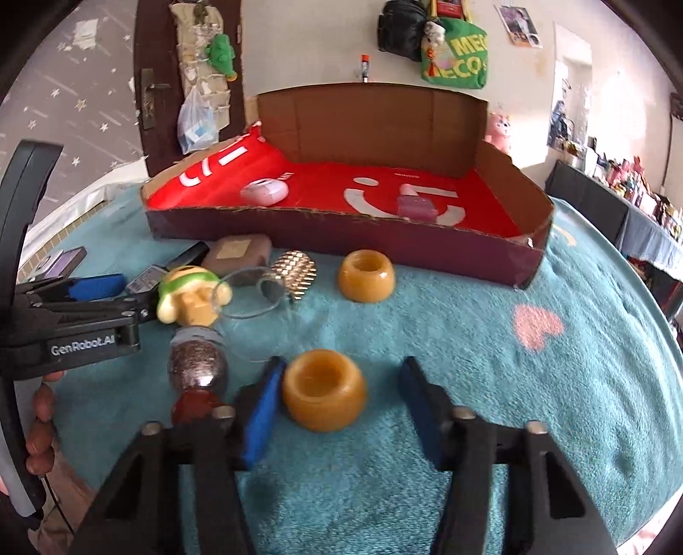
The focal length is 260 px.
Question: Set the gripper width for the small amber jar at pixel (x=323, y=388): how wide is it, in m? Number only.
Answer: 0.035

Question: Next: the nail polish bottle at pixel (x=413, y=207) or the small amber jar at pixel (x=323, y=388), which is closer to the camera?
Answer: small amber jar

